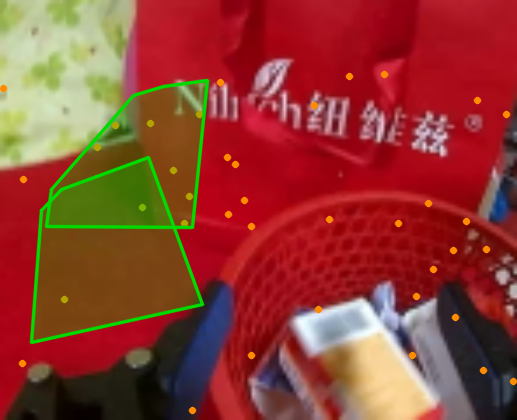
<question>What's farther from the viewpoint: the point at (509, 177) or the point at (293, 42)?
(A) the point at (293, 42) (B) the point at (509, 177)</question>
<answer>B</answer>
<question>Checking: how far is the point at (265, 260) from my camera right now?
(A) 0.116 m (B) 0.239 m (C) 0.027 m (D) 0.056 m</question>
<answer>B</answer>
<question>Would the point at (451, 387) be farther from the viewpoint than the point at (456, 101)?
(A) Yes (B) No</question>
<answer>B</answer>
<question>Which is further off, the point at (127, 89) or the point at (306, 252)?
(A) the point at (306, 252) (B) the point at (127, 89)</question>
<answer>B</answer>
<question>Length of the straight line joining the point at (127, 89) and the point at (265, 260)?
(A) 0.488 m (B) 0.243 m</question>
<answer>A</answer>
